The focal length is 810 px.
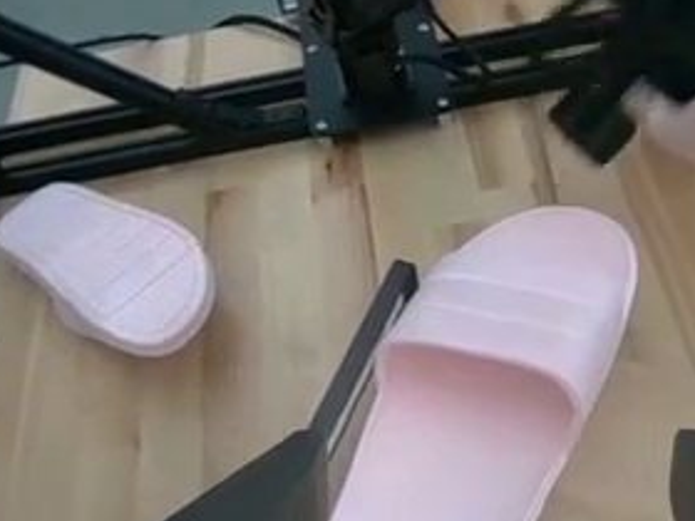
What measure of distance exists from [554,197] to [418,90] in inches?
6.19

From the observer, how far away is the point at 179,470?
56.2 centimetres

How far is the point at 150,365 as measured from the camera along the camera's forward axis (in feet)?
2.04

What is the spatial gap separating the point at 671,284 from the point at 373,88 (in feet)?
1.00

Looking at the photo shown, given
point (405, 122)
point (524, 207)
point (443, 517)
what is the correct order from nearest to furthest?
point (443, 517) < point (524, 207) < point (405, 122)

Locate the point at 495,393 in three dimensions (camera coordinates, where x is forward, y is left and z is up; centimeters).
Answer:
(34.7, -6.5, -5.9)

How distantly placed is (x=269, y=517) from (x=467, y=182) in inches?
24.11

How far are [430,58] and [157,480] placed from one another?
1.379 feet

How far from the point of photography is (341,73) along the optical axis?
2.440ft

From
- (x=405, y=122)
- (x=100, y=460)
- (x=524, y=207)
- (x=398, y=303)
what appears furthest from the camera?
(x=405, y=122)

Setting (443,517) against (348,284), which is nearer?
(443,517)

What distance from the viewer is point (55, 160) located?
30.65 inches

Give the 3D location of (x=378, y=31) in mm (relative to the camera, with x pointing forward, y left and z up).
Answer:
(677, -28, 187)

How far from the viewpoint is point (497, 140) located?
0.70 metres

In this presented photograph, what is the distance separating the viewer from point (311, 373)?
588 millimetres

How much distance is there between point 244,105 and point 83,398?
31.0 cm

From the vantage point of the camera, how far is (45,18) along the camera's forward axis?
2.57 metres

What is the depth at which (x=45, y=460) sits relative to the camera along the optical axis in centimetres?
59.1

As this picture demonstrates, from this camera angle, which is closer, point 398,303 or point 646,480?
point 646,480

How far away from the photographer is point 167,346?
0.56 meters

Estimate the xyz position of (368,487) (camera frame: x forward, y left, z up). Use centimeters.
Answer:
(34.1, -1.0, -9.8)

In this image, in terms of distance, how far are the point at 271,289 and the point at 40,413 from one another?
7.58 inches

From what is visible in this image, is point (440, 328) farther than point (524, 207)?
No
